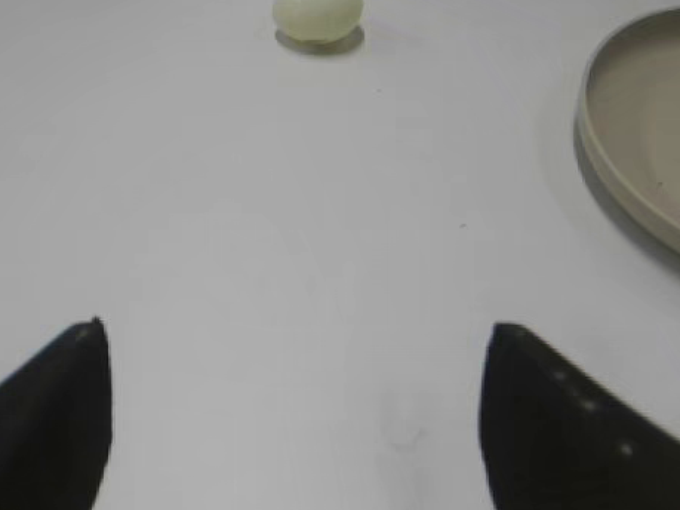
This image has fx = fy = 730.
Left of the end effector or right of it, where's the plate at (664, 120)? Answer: right
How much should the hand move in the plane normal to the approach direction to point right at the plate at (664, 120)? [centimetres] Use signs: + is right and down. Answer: [21.5, 4.1]
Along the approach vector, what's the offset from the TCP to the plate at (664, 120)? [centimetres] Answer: 30.4
